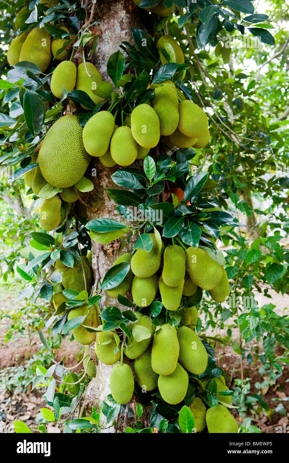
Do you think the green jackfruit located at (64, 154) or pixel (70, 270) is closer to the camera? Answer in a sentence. The green jackfruit located at (64, 154) is closer.
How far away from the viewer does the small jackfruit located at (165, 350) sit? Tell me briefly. Looks like 6.3 feet.
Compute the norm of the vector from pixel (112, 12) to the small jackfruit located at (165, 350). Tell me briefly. About 6.4 feet, straight-line.
